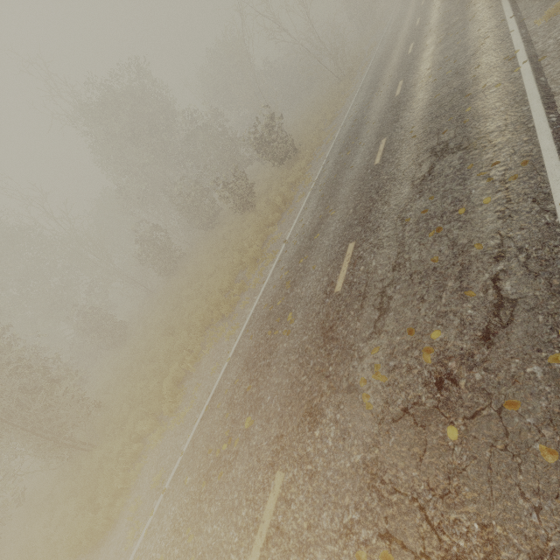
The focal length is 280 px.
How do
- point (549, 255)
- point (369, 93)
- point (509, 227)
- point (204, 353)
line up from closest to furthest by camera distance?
point (549, 255), point (509, 227), point (204, 353), point (369, 93)

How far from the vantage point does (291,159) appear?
19469mm

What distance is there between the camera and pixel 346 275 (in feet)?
20.5

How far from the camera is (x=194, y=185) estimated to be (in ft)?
73.4

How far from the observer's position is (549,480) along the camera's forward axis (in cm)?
243

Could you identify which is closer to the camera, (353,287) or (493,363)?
(493,363)

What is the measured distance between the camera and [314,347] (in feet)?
18.1

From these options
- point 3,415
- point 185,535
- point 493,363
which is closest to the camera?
point 493,363

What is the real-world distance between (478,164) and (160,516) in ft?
31.8

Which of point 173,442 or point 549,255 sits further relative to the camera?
point 173,442

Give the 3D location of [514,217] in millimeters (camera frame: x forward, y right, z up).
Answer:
(4250, 3553, 950)

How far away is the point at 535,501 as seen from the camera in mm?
2410

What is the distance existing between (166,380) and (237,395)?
4.09 meters

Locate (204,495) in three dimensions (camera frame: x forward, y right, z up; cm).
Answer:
(523, -141, -403)

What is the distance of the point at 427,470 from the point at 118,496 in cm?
901

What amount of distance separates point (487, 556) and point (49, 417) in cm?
1575

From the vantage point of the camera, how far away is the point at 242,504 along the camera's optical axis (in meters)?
4.46

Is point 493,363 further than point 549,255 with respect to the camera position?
No

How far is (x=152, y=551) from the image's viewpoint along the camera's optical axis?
5.36 meters

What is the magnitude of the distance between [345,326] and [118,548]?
749 cm

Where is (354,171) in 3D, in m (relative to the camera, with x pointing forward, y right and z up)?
(9.66, 2.58, 3.76)

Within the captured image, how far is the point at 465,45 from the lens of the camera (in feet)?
31.6

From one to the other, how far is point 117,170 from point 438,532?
32.0 meters
